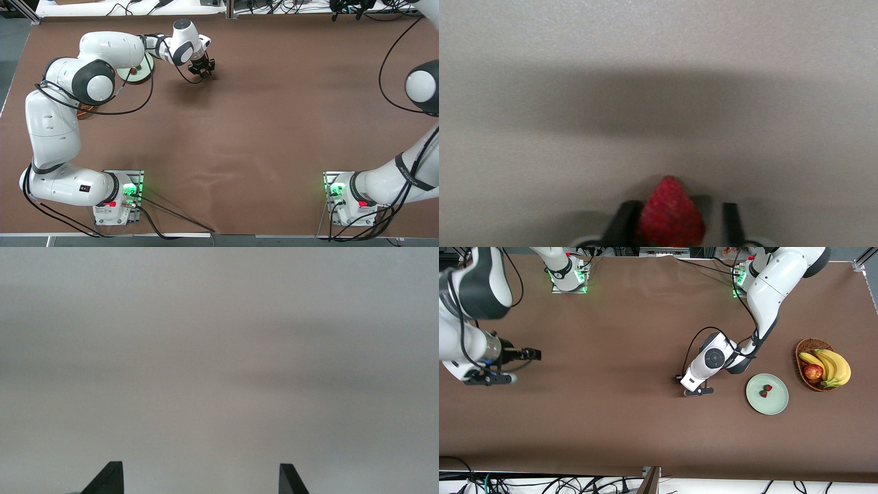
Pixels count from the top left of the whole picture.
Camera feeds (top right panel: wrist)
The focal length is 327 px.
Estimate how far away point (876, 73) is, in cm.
15.7
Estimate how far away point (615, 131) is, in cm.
14.3
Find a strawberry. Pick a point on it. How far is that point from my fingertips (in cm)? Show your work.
Where the fingertips would meet: at (678, 221), depth ≈ 16.4 cm
Strawberry: at (669, 223), depth ≈ 12.8 cm
Forward = object depth - fingertip depth = 12.8 - 16.4 = -3.6 cm
Right of the fingertips ≈ -0.1 cm
Down from the fingertips ≈ -1.3 cm
Total distance = √(forward² + right² + down²) = √((-3.6)² + (-0.1)² + (-1.3)²) = 3.8 cm
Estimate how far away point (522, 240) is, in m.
0.145
